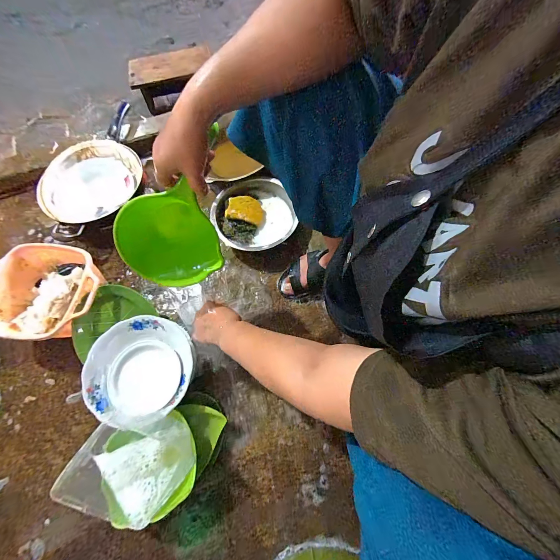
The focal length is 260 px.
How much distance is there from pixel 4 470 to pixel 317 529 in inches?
26.48

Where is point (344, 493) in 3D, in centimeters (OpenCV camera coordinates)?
(12.8, 42.6, 52.9)

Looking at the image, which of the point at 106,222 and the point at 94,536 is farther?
the point at 106,222

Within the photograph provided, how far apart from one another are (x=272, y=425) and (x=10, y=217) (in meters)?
1.015

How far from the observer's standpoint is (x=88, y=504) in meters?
0.435

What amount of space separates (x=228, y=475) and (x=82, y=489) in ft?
0.833

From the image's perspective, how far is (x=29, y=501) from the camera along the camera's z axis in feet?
1.799

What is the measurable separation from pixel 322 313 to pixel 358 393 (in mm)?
456

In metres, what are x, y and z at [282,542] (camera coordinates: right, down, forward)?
(0.005, 0.502, 0.507)

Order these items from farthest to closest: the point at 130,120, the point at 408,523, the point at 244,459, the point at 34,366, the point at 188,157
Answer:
the point at 130,120
the point at 34,366
the point at 244,459
the point at 188,157
the point at 408,523

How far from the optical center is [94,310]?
2.022 ft

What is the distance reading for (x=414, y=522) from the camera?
0.897 ft

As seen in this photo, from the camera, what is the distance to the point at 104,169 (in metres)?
0.797

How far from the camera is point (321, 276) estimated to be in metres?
0.643

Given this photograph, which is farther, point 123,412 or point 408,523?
point 123,412

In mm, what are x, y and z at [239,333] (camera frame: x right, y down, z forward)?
(-69, 89, 444)

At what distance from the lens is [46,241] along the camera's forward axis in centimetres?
80.1

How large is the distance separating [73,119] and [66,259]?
0.775m

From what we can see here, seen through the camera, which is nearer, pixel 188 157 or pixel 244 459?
pixel 188 157

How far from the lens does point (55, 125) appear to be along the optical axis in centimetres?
103.9

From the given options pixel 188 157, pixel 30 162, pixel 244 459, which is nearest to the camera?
pixel 188 157

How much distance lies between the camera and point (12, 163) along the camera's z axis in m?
0.853

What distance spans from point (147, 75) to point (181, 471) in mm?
1216
